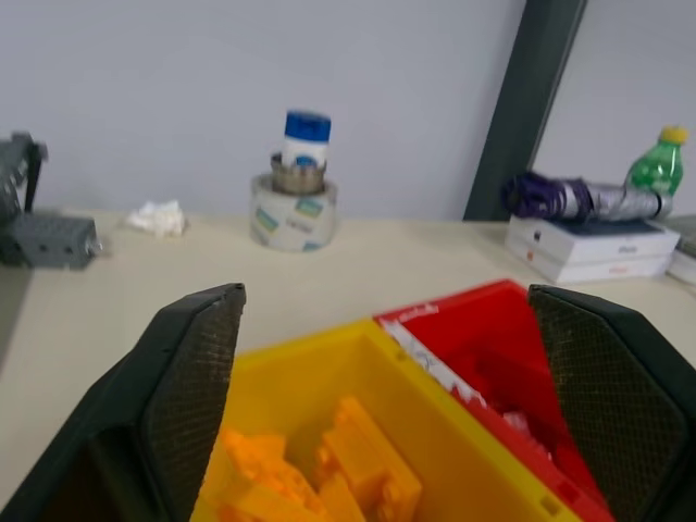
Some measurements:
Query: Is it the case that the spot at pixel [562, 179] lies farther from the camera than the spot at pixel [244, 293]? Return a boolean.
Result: True
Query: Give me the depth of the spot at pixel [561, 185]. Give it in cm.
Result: Approx. 48.6 centimetres
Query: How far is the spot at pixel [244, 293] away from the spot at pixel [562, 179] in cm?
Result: Approx. 48.7 centimetres
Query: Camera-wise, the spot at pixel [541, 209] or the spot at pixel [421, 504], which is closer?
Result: The spot at pixel [421, 504]
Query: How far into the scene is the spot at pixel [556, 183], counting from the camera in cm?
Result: Approx. 48.3 centimetres
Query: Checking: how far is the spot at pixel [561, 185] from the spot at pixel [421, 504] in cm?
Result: Approx. 40.5 centimetres
